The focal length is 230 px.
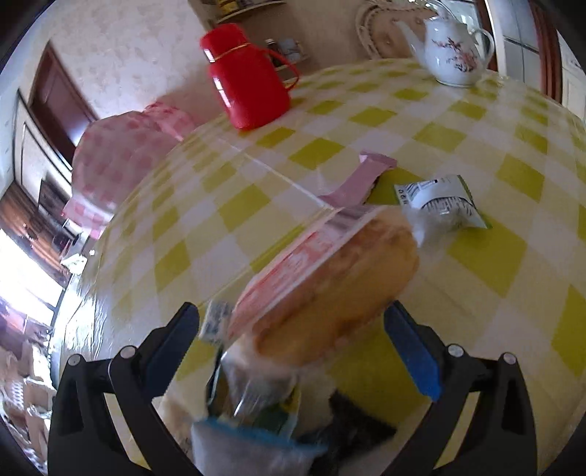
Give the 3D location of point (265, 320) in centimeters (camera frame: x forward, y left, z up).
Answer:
(9.5, 1.2, -3.5)

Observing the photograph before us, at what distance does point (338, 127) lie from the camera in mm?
290

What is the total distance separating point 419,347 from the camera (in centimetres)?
7.1

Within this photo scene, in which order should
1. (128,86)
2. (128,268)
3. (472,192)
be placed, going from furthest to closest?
(128,86) > (128,268) > (472,192)

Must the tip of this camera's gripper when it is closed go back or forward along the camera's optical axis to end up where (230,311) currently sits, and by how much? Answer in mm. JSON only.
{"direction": "forward", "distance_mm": 29}

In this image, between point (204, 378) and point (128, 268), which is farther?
point (128, 268)

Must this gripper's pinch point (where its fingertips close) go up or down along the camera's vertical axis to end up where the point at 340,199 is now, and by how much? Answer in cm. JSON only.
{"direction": "up", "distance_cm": 6.9}

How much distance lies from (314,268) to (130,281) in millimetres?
300

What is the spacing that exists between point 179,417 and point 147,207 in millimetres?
415

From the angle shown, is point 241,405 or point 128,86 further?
point 128,86

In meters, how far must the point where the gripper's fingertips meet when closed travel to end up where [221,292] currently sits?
0.09

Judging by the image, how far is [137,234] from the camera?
0.35 m

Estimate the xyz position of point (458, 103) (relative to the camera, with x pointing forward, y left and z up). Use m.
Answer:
(0.233, -0.264, 0.219)

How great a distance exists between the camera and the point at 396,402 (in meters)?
0.09

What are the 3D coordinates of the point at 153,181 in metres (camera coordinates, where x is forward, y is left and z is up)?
(0.508, 0.371, 0.160)

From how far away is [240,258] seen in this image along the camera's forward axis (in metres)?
0.20

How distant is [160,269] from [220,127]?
449mm

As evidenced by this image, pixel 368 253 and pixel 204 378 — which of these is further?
pixel 204 378

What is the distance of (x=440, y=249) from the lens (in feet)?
0.44

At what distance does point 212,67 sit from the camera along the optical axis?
0.33 m

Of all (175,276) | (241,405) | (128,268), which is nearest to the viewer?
(241,405)

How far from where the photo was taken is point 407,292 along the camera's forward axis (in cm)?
12.9

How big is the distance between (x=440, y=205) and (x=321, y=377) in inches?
5.35

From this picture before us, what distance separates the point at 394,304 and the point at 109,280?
0.43 m

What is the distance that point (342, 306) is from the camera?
0.310 ft

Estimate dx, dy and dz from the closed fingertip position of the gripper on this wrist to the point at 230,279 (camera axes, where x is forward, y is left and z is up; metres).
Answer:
(0.062, 0.054, 0.001)

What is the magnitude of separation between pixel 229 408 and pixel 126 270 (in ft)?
1.03
